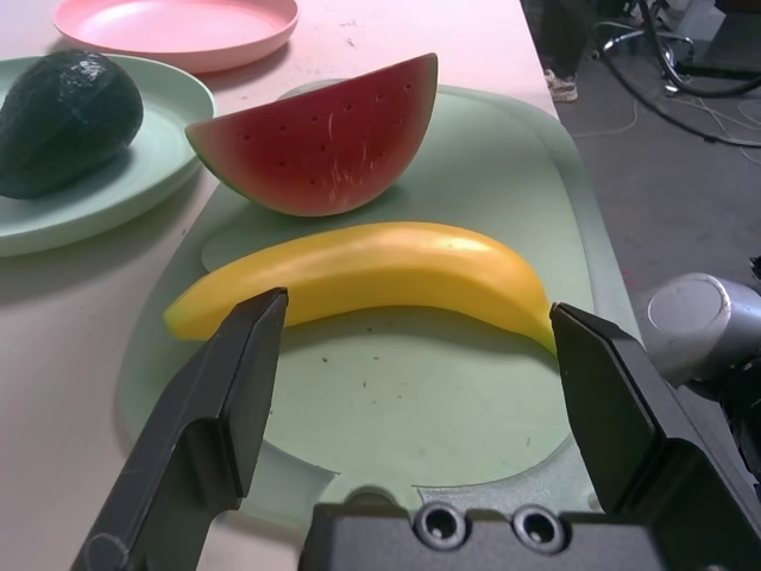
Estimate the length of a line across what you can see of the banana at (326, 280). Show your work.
Actual size ≈ 13.5 cm
Endpoints: (205, 276), (544, 290)
Size in pixels = √((544 - 205)² + (290 - 276)²) = 339 px
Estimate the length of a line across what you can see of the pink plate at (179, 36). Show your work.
Actual size ≈ 16.9 cm
Endpoints: (64, 36), (289, 36)
Size in pixels = 289 - 64 = 225 px
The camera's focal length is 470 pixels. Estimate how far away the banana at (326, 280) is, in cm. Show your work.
Depth = focal length · actual size / size in pixels = 470 · 13.5 / 339 = 18.7 cm
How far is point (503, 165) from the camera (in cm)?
29.4
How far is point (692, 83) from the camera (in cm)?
212.7
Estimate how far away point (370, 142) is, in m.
0.240
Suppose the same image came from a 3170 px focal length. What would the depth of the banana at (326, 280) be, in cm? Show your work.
Depth = focal length · actual size / size in pixels = 3170 · 13.5 / 339 = 126.2 cm
